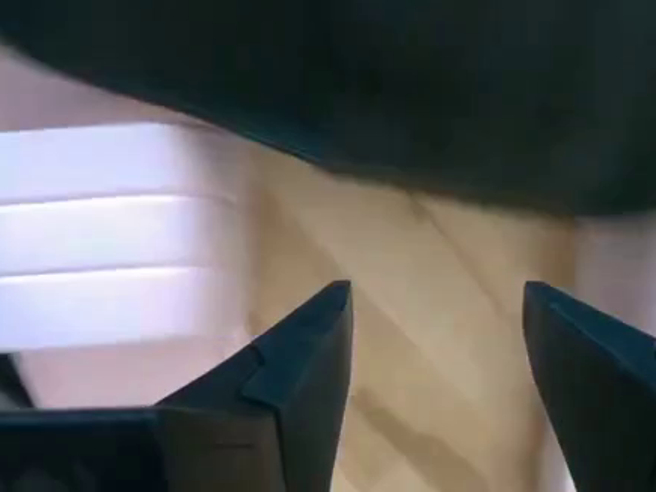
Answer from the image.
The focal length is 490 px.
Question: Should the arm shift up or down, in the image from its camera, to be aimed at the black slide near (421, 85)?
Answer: up

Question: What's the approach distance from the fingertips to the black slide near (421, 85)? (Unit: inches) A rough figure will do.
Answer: approx. 3 inches

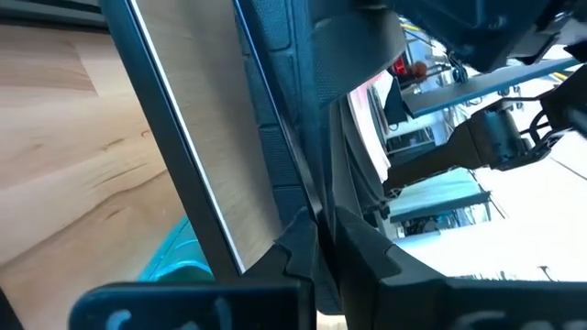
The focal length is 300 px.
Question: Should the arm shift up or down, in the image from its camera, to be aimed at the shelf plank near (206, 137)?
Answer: up

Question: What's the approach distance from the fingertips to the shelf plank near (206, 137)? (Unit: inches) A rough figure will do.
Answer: approx. 1 inch

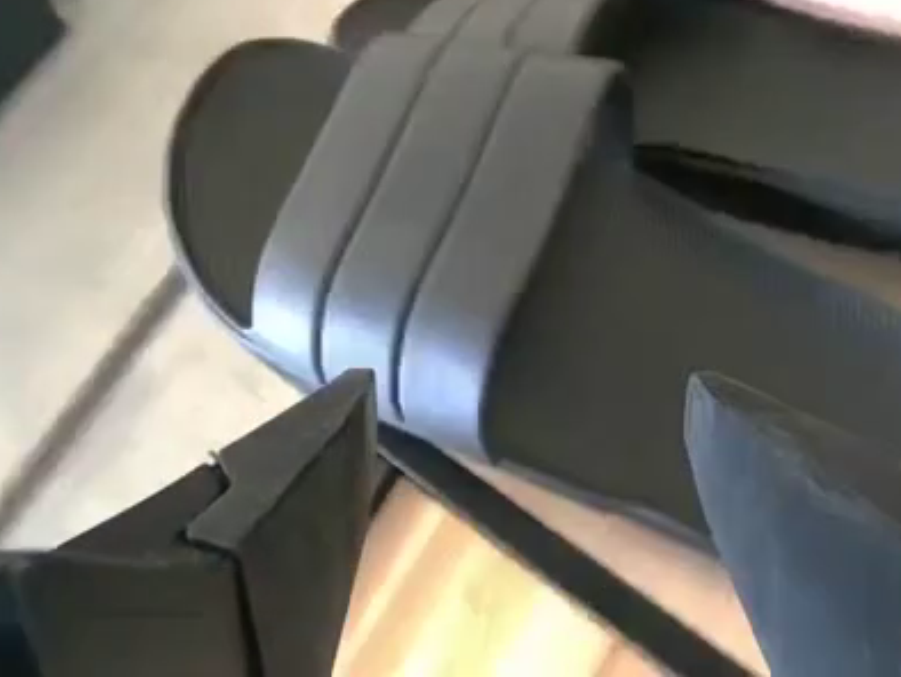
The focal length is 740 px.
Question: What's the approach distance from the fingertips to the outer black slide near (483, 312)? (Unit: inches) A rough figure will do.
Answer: approx. 3 inches

